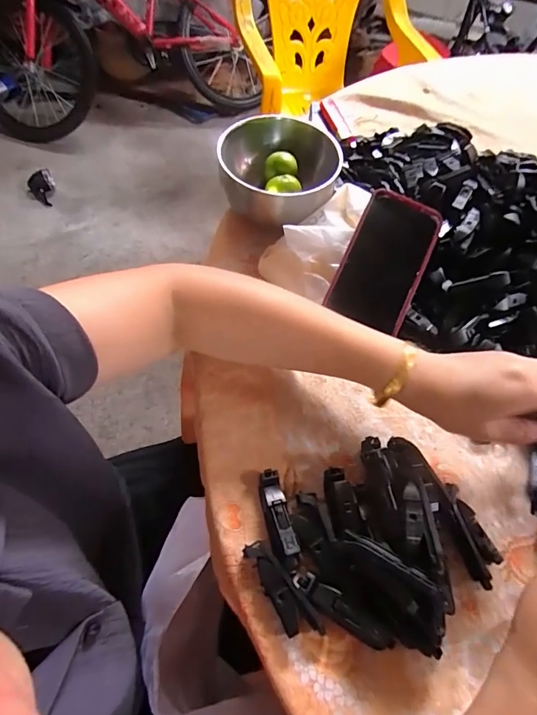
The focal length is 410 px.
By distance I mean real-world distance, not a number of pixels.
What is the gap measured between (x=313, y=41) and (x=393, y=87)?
0.812 metres

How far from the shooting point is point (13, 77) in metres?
1.486

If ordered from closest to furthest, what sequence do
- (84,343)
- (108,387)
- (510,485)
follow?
(84,343) → (510,485) → (108,387)

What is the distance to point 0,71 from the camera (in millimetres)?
1462

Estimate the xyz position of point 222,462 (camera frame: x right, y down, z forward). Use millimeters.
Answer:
(-38, 87, 338)

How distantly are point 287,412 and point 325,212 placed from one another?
0.207 m

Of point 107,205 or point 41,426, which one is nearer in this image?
point 41,426

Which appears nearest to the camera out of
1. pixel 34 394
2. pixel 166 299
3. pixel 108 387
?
pixel 34 394

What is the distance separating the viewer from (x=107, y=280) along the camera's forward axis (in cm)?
30.9

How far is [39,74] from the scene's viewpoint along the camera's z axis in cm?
137.0

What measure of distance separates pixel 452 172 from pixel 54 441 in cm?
45.1

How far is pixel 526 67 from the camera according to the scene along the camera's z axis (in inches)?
25.67

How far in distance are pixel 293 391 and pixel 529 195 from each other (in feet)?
1.050

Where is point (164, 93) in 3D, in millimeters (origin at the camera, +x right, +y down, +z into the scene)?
(-406, -1036, 1603)

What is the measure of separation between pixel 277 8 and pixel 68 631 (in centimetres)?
145.0

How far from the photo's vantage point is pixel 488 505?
33.8 cm

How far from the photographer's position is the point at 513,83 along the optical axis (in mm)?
632

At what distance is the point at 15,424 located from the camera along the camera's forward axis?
0.254 meters

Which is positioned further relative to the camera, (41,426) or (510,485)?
(510,485)

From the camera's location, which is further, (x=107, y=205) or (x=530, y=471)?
(x=107, y=205)

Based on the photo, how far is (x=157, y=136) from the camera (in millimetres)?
1618

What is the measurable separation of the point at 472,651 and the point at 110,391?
1.044 metres

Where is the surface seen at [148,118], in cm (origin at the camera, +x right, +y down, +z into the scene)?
(-48.1, -96.4, 164.9)
